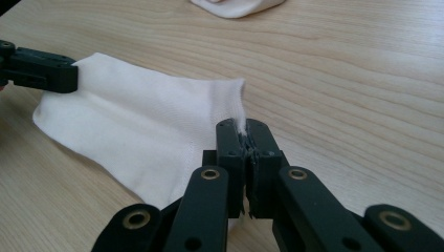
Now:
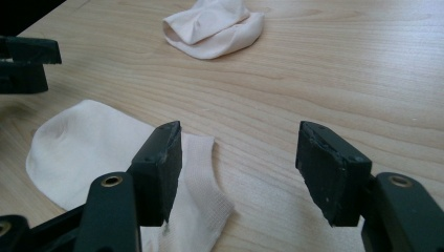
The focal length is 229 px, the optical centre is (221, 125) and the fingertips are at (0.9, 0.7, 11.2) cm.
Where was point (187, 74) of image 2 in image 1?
[212, 33]
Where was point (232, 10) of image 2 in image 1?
out of view
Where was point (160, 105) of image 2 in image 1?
[184, 66]
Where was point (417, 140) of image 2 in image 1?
out of view
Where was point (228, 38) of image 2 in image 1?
out of view
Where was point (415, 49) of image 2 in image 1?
out of view
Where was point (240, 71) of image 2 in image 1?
[270, 31]
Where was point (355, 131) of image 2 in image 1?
[401, 95]
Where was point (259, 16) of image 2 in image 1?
out of view
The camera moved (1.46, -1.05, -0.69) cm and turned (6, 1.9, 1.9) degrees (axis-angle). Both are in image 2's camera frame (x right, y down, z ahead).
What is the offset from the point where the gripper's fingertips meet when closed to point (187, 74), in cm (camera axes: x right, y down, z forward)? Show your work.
In image 1: (212, 33)
Lens distortion: small
Without the rotation = (212, 33) rotated by (-6, -1.9, -1.9) degrees = (202, 60)
Parallax in x = 202 − 187 = 15 px
Pixels from centre = 202 − 221 = -19 px
Depth = (focal length × move right − pixels from centre × move ahead) / parallax = (229 × 1.46 − (-19) × (-0.69)) / 15 = (334.34 − 13.11) / 15 = 321.23 / 15 = 21.4 cm
Right of the camera = (x − centre x) × depth / focal length = (187 − 221) × 21.4 / 229 = -3.2 cm
Down from the camera = (y − centre y) × depth / focal length = (74 − 125) × 21.4 / 229 = -4.8 cm
Offset = (right, down, depth) − fingertips = (-3.2, -4.8, 21.4) − (0.9, 0.7, 11.2) = (-4.1, -5.5, 10.2) cm
Would closing now pinch that exact spot? no
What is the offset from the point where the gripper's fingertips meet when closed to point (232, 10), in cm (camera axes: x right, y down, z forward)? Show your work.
In image 1: out of view, so can't triangulate
Depth by eye ≈ 23.2 cm
Right of the camera ≈ 1.1 cm
Down from the camera ≈ -11.8 cm
Offset = (right, down, depth) − fingertips = (1.1, -11.8, 23.2) − (0.9, 0.7, 11.2) = (0.2, -12.5, 12.0) cm
Would closing now pinch that exact spot? no
